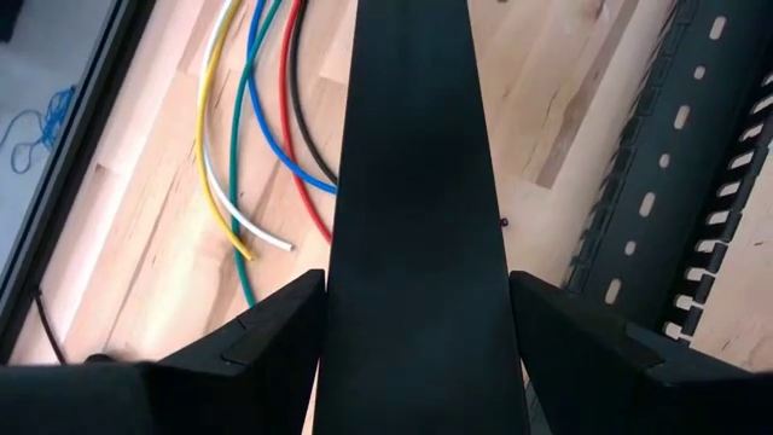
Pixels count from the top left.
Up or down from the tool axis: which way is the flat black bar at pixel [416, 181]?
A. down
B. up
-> B.
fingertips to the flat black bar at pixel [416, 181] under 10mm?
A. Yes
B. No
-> B.
